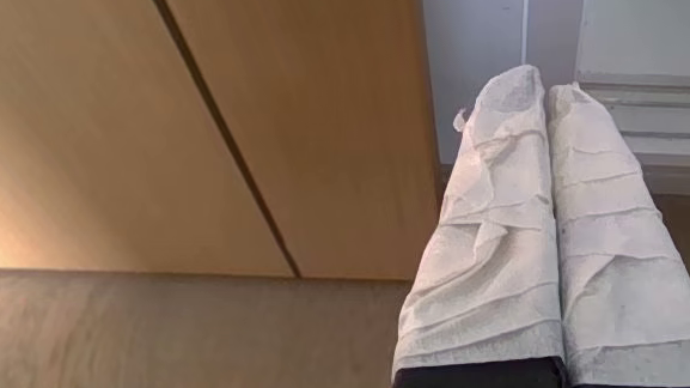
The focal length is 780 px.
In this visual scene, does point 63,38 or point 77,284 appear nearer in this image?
point 63,38

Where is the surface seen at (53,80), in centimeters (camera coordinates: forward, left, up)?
(56.9, 19.9, 8.0)

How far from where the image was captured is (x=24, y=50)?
21.35 inches

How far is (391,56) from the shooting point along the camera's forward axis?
499 millimetres

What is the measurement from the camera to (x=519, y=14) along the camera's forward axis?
23.91 inches

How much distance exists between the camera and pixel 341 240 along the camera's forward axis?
0.743 metres

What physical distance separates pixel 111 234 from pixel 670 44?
62.8 cm

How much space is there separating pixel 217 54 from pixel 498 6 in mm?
227

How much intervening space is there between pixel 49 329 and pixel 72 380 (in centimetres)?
6.4

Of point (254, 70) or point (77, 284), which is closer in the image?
point (254, 70)

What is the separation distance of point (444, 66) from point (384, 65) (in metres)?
0.179

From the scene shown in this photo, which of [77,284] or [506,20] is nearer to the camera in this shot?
[506,20]

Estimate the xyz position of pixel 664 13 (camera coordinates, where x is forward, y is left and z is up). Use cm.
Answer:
(86.5, -37.7, 21.3)

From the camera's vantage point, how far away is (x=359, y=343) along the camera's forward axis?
81.0cm

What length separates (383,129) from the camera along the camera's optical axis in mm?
574

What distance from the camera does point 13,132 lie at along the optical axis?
0.636 meters

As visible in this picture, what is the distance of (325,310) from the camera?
832 millimetres

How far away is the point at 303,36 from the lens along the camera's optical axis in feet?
1.617

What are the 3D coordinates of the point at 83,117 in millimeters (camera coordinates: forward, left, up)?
(606, 190, 58)

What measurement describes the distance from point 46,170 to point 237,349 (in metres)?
0.265

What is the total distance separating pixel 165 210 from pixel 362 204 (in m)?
0.179
